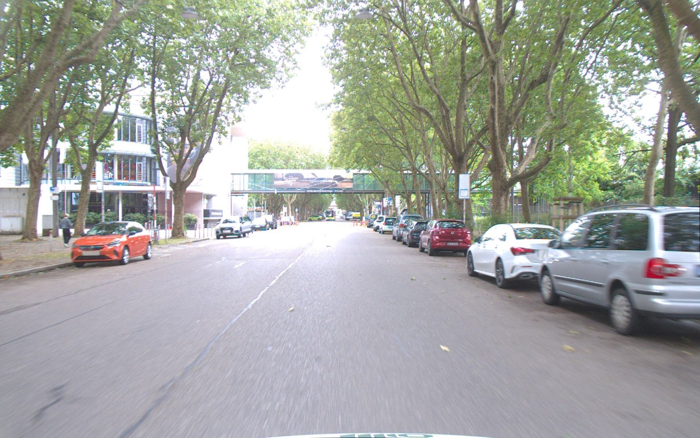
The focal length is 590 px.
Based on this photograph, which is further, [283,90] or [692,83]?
[283,90]

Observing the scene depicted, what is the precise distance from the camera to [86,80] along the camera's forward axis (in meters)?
37.7

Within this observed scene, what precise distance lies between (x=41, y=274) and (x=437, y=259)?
1334 cm

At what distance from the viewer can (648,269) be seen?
25.0 ft

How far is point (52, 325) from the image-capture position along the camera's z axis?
855cm

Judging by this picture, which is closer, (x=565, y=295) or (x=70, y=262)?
(x=565, y=295)

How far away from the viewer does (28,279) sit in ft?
53.5

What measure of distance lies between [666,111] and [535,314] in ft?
73.6

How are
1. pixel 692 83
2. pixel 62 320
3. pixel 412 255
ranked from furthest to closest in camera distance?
pixel 412 255 > pixel 692 83 > pixel 62 320

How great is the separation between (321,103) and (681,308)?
121ft

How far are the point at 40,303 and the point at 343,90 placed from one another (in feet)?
114

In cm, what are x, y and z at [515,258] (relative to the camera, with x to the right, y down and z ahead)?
(351, 90, 1297)

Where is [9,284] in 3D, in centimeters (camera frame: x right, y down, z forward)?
(-883, 167, 1502)

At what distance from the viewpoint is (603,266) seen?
8.81m

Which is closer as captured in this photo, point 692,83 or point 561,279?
point 561,279

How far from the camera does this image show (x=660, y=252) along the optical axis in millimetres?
7476

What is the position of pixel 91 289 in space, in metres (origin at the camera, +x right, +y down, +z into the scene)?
(-5.78, 1.55, 12.88)

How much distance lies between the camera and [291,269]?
1725 centimetres

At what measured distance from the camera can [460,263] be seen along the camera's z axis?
2042cm

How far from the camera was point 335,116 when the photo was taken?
5125 centimetres

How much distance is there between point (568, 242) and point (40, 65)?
1618 centimetres

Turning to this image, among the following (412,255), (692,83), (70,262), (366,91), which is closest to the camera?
(692,83)

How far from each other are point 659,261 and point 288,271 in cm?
1078
